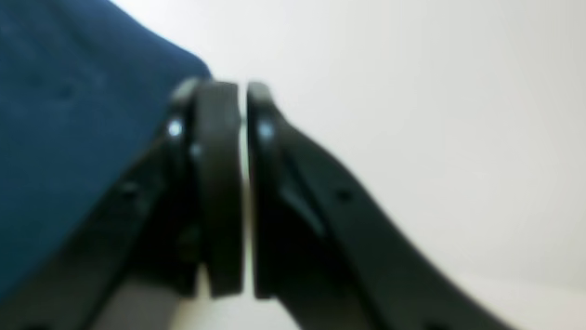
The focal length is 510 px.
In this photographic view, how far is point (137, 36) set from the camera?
21.3 cm

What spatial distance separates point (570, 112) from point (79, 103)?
0.764ft

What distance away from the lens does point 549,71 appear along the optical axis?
27.0 centimetres

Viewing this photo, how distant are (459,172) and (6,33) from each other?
207mm

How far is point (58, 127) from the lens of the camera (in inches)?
7.85

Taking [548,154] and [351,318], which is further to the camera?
[548,154]

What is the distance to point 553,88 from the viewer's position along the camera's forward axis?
0.267 metres

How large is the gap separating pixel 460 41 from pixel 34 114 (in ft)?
0.666

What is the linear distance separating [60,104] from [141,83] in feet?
0.113

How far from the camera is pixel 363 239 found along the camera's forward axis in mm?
75

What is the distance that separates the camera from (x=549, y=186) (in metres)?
0.250

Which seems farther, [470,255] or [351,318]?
[470,255]

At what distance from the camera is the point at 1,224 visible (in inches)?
7.30

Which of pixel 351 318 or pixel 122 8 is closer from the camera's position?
pixel 351 318

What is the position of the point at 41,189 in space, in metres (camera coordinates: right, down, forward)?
(-0.100, 0.010, 0.192)

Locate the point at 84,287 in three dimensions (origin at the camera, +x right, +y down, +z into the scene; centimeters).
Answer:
(-2.7, 1.6, 6.3)

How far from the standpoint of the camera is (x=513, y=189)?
246mm

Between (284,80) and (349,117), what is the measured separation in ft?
0.112

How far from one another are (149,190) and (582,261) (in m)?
0.224

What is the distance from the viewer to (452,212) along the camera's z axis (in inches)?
9.25

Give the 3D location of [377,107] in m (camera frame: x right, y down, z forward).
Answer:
(0.038, -0.027, 0.241)
